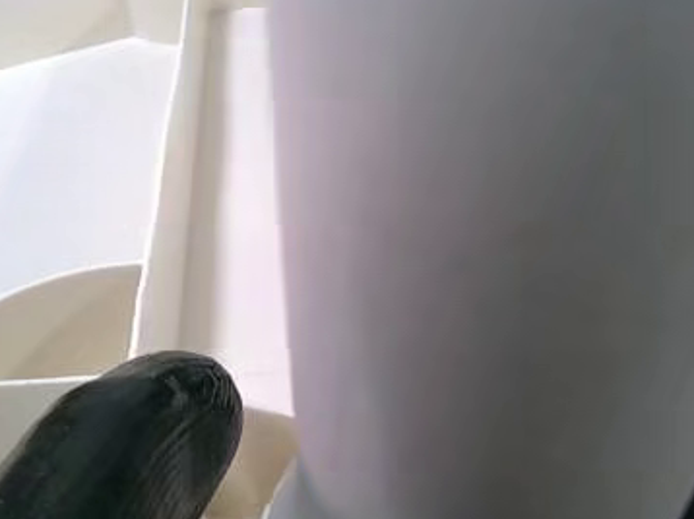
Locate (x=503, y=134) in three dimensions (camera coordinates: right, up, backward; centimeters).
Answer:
(0.7, 0.6, -3.5)

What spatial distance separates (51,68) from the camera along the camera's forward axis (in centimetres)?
32.5

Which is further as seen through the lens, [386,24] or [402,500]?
[402,500]

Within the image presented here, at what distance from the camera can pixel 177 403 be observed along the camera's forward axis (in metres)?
0.077

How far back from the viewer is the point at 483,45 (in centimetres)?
3.3

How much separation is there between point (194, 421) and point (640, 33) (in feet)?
0.191

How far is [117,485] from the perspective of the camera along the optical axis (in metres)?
0.069

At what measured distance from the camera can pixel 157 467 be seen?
0.240 ft

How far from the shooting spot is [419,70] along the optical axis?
0.035m

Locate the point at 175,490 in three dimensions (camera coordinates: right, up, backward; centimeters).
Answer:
(-1.6, -2.2, -7.4)

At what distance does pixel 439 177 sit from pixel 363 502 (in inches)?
1.21

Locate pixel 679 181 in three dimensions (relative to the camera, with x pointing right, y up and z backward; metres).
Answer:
(0.015, 0.004, -0.035)

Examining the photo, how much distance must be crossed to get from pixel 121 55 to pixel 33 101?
0.155 ft

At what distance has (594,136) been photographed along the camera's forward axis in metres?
0.034

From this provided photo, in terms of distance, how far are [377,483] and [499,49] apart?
34 millimetres

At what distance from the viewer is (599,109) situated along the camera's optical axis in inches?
1.31

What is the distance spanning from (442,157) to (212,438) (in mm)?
52

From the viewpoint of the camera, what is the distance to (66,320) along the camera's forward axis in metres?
0.188

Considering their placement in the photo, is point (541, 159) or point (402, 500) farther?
point (402, 500)
